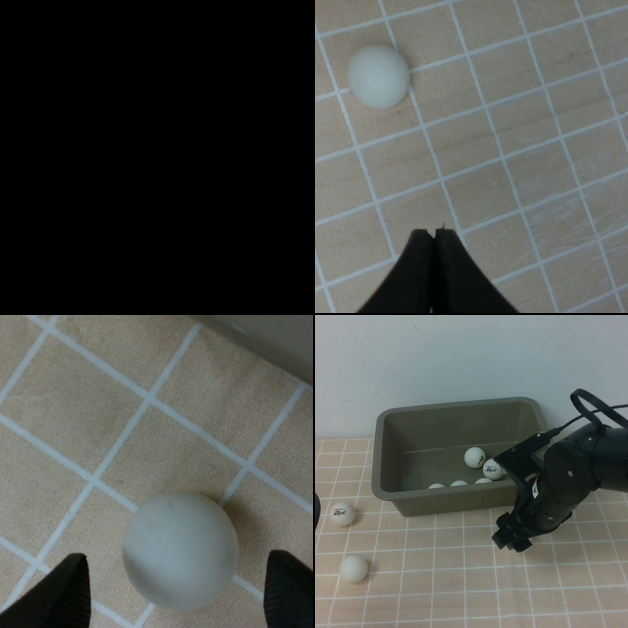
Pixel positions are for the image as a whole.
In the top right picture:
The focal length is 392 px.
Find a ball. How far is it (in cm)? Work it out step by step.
Location: (378, 76)
Edges: (359, 50), (398, 103)
Size in the image = √((398 − 359)² + (103 − 50)²) = 66 px
True size ≈ 4.0 cm
Depth = focal length × true size ÷ size in the image = 392 × 4.0 ÷ 66 = 23.8 cm
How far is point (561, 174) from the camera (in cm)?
28.8
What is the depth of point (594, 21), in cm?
30.2
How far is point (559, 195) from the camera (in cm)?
28.6
